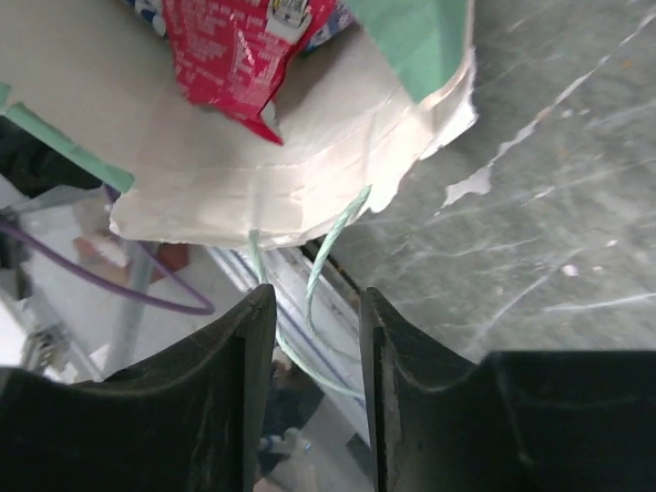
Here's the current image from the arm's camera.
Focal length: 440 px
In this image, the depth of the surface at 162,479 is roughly 6.1 centimetres.
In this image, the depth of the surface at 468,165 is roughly 28.5 centimetres.
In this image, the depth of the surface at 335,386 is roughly 40.2 centimetres.
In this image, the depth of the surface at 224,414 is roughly 8.4 centimetres.
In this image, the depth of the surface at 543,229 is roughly 27.3 centimetres.
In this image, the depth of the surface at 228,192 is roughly 22.3 centimetres.
